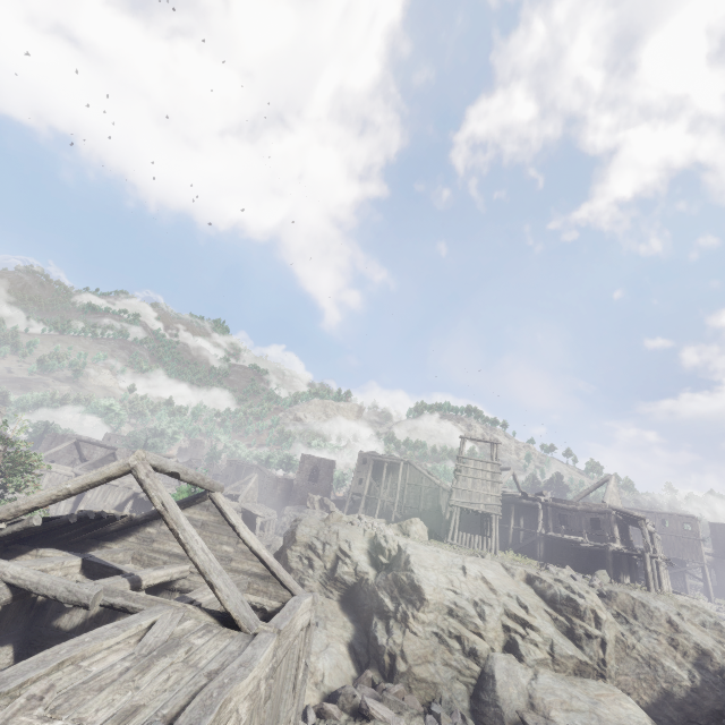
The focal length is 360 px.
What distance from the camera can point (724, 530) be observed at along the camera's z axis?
60281mm

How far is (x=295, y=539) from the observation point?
22484 mm

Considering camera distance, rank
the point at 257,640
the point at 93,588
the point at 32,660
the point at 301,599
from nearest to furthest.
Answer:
the point at 32,660 < the point at 257,640 < the point at 93,588 < the point at 301,599

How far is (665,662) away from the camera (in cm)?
1783

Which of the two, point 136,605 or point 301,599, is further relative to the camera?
point 301,599

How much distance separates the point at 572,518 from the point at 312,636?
26394 millimetres

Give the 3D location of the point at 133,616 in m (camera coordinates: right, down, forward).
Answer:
(-4.67, 5.17, 7.38)

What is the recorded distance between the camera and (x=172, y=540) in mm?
13180

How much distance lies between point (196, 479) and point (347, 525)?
14.0 meters

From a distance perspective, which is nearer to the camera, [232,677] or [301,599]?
[232,677]

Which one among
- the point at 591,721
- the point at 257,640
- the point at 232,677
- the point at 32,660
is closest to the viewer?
the point at 32,660

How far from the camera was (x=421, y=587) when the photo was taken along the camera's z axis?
58.6ft

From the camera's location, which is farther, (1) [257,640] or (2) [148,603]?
(2) [148,603]

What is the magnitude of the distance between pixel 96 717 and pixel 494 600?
735 inches

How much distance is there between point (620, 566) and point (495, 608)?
53.6ft

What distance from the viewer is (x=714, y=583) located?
7306 centimetres

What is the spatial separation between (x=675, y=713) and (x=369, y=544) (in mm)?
16109

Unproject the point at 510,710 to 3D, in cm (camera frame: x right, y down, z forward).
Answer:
(592, 1394, 1451)

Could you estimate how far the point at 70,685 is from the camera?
5.00m

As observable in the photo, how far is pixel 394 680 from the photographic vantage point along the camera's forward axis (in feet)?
51.0

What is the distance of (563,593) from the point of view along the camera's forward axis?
762 inches

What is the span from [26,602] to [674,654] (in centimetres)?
2817

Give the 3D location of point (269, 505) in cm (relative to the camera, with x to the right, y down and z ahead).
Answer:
(-1575, 2415, 6109)
